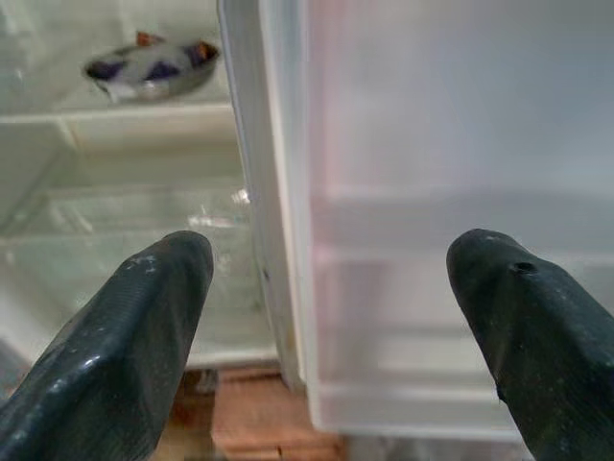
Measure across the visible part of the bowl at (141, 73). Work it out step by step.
Actual size ≈ 14.9 cm
Endpoints: (101, 88), (216, 48)
Apparent size = √((216 − 101)² + (88 − 48)²) = 122 px
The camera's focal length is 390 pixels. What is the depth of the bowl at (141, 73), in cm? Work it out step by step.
Depth = focal length × actual size / apparent size = 390 × 14.9 / 122 = 47.6 cm
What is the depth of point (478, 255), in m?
0.090
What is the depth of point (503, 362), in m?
0.079
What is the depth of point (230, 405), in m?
0.674
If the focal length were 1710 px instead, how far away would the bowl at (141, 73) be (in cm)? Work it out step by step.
Depth = focal length × actual size / apparent size = 1710 × 14.9 / 122 = 208.8 cm
